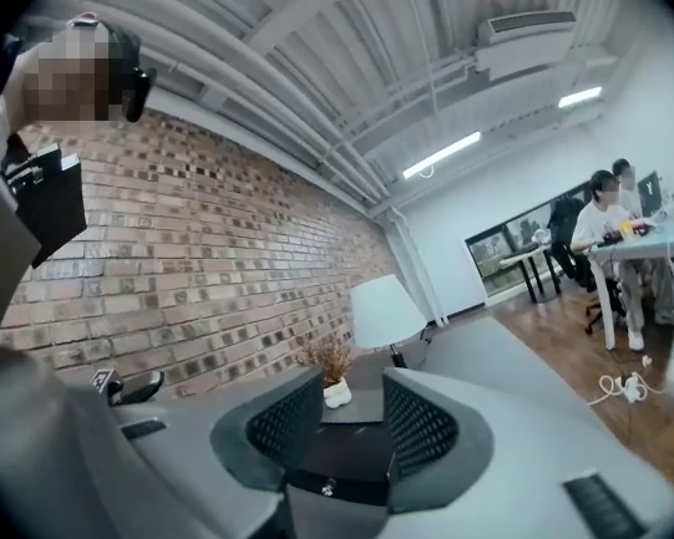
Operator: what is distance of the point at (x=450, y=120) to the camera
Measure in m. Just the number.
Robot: 1.90
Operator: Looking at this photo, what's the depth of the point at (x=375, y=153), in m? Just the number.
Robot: 2.12
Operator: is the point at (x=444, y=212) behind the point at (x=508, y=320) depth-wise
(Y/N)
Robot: Y
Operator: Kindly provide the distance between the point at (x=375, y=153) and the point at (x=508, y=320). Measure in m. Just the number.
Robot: 2.80
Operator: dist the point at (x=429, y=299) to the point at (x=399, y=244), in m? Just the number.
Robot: 1.24
